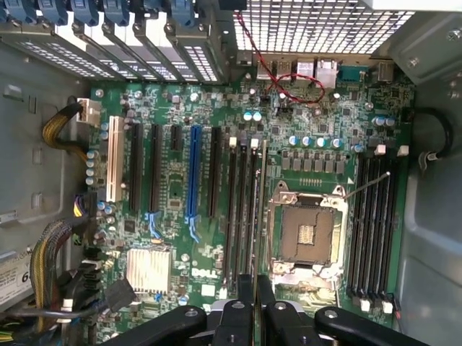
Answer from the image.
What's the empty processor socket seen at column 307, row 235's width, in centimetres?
5.0 cm

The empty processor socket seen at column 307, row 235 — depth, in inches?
11.2 in

